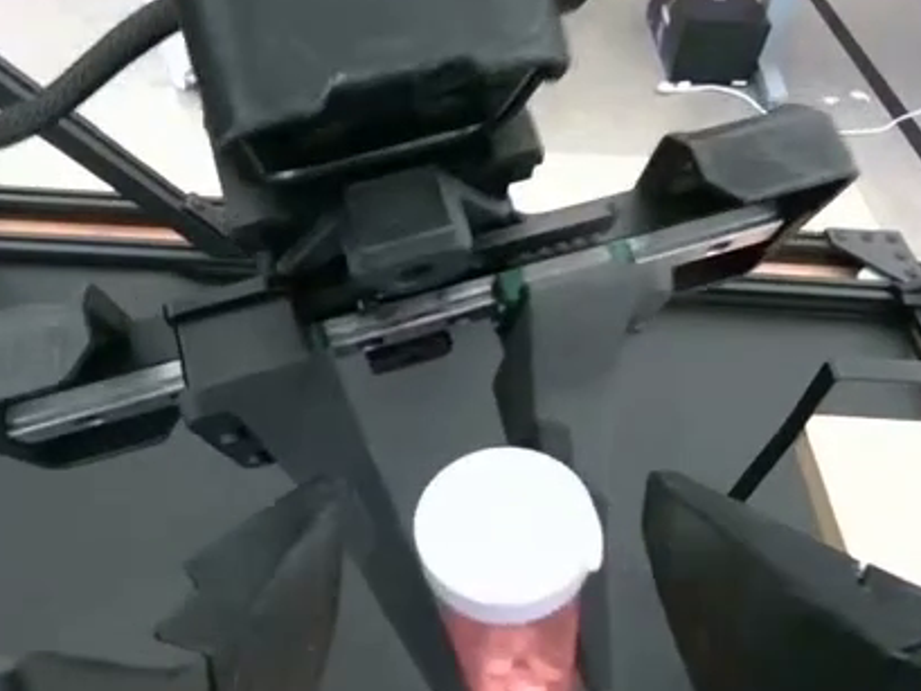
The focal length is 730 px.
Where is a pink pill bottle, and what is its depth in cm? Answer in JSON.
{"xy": [505, 518], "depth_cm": 10.8}
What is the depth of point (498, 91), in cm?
10.4
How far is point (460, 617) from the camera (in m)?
0.108
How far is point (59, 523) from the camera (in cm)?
41.4
